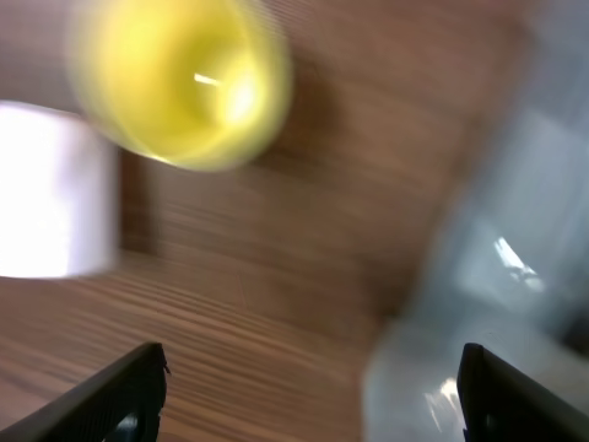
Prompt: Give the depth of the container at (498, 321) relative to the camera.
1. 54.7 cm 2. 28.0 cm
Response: 2

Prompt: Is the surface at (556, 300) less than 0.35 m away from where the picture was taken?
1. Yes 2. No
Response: 1

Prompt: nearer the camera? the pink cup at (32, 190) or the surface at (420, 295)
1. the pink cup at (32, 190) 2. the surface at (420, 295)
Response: 1

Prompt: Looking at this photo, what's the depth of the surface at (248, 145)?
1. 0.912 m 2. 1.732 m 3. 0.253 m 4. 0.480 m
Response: 3

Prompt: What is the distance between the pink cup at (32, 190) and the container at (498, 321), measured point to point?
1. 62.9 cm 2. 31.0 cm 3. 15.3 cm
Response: 2

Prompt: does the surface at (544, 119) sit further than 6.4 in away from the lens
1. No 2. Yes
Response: 2

